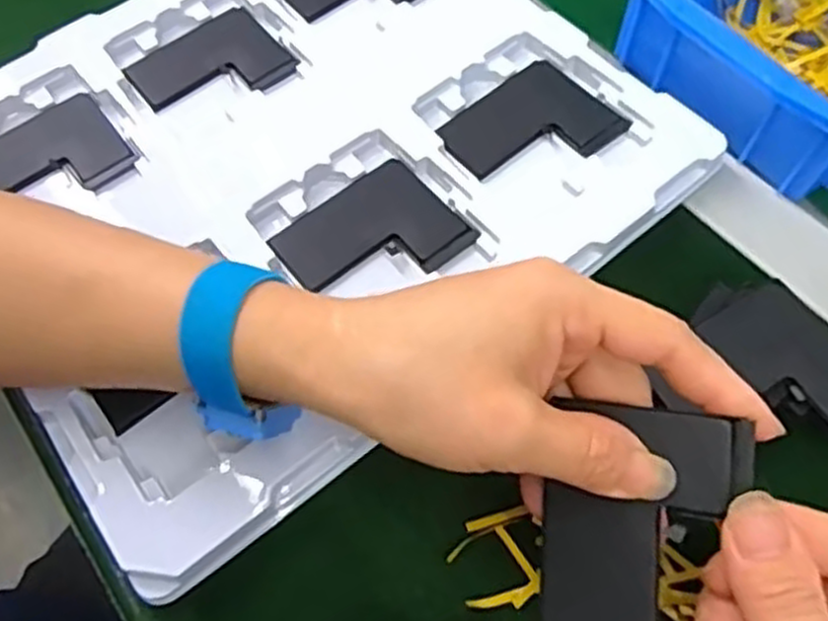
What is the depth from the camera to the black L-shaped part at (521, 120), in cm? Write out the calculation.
Edge pixels: (437, 132), (630, 121)
Real span across the view ≈ 9.6 cm
Apparent span = √((630 - 437)² + (132 - 121)²) = 193 px
Focal length ≈ 770 px
Distance from the camera = focal length · real span / apparent span = 770 · 9.6 / 193 = 38.3 cm
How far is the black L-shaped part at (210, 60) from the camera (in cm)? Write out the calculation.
Edge pixels: (146, 102), (270, 35)
Real span across the view ≈ 7.7 cm
Apparent span = √((270 - 146)² + (102 - 35)²) = 141 px
Distance from the camera = focal length · real span / apparent span = 770 · 7.7 / 141 = 42.0 cm
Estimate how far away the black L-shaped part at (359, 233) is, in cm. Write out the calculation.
Edge pixels: (304, 287), (438, 197)
Real span across the view ≈ 7.6 cm
Apparent span = √((438 - 304)² + (287 - 197)²) = 161 px
Distance from the camera = focal length · real span / apparent span = 770 · 7.6 / 161 = 36.3 cm
